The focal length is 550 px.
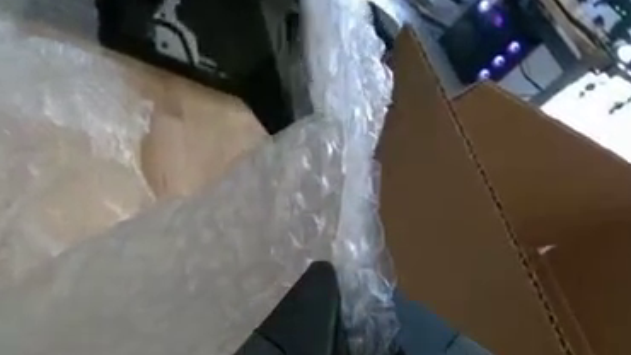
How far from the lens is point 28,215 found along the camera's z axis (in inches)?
14.95

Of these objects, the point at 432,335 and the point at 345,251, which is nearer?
the point at 432,335

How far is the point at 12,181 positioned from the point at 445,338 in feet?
1.285

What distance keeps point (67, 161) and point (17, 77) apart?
0.272 ft

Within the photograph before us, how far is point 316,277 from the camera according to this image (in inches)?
3.72

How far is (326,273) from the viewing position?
0.317 feet

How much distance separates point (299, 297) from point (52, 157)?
388 mm

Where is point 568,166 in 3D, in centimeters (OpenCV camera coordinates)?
(15.7, -0.7, 34.7)

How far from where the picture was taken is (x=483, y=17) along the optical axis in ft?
11.365

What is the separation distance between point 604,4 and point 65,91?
3671mm

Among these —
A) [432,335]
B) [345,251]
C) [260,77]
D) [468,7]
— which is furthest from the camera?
[468,7]

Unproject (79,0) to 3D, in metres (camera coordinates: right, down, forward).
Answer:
(-0.232, -0.173, 0.541)

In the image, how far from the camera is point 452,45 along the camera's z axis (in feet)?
11.828

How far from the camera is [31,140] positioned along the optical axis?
0.415 metres

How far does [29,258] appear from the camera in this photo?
1.187 ft

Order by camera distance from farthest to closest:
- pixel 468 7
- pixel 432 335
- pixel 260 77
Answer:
pixel 468 7, pixel 260 77, pixel 432 335

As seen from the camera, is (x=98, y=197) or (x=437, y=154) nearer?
(x=437, y=154)

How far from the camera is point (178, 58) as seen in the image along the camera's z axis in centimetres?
56.5

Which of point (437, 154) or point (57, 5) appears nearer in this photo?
point (437, 154)

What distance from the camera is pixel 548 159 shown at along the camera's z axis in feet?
1.118

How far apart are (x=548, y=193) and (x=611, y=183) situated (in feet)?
0.134

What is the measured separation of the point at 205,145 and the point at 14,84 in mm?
173

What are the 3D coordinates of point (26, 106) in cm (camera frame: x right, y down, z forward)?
(-22.7, -5.5, 42.9)
